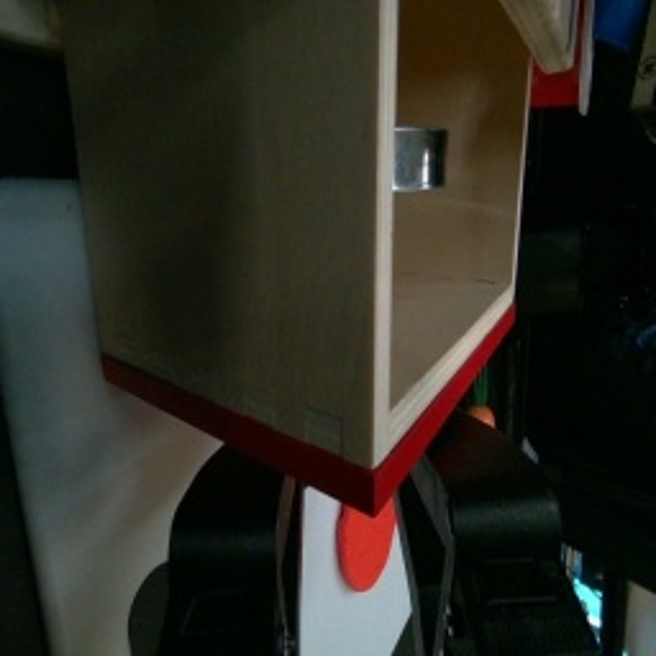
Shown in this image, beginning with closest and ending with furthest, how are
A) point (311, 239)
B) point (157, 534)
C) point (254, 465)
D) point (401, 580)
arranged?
point (311, 239) < point (254, 465) < point (157, 534) < point (401, 580)

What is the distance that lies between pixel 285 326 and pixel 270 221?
0.043ft

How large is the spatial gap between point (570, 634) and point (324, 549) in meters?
0.145

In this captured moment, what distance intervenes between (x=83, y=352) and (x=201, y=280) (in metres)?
0.045

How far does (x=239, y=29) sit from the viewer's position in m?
0.063

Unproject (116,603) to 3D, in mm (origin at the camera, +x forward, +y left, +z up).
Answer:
(112, 60, -59)

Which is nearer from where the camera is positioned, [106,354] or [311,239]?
[311,239]

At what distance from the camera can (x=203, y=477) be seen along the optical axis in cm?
8.3

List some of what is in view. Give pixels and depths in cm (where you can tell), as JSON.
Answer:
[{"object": "metal cutter", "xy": [418, 162]}, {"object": "open drawer", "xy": [449, 260], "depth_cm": 13.8}]

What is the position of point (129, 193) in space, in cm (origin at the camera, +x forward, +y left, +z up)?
(8.6, 4.3, 2.2)

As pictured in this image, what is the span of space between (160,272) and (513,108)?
0.109 metres

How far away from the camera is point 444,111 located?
13.3cm

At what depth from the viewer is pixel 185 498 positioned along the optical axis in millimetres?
77

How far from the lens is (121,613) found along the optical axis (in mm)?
114

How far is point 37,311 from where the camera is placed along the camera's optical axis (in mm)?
91

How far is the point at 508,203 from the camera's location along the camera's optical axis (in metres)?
0.127

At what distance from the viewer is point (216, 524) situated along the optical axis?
7.1cm

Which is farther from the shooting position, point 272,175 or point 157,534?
point 157,534
